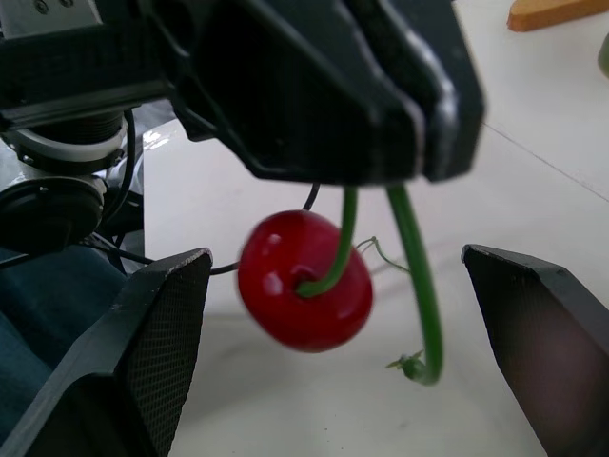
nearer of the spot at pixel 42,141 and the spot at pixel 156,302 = spot at pixel 156,302
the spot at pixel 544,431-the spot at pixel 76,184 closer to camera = spot at pixel 544,431
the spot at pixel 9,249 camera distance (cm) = 25.5
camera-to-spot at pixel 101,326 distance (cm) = 6.2
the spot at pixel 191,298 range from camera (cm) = 8.2
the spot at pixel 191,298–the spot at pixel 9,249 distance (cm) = 25.0
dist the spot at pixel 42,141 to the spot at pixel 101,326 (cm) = 19.9
